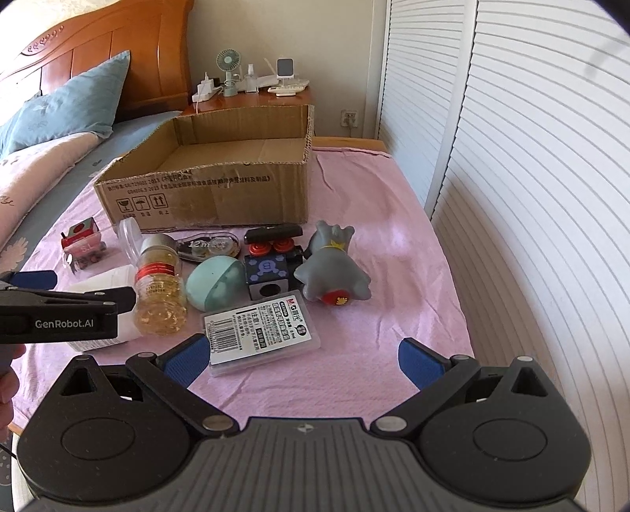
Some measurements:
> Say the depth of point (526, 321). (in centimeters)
about 34.1 cm
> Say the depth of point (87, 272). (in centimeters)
about 27.3 cm
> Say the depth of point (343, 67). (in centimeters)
about 107.7 cm
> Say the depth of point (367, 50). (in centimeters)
about 101.1 cm
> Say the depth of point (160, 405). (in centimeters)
about 6.3 cm
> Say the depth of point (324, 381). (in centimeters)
about 19.7 cm
